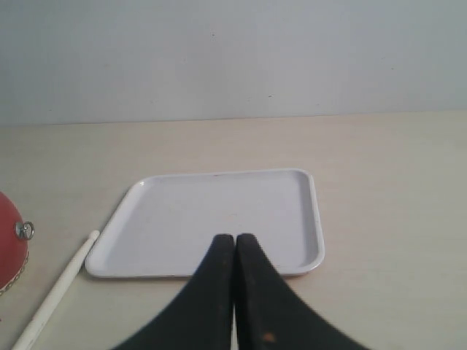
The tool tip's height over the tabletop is 7.7 inches.
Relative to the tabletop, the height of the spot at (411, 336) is 0.0 inches.
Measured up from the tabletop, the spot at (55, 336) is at 0.0 inches.
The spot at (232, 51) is 5.2 inches above the tabletop.
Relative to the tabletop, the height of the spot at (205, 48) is 5.6 inches.
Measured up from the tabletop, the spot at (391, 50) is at 4.4 inches.
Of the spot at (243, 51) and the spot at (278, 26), the spot at (278, 26) is higher.
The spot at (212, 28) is 6.9 inches above the tabletop.
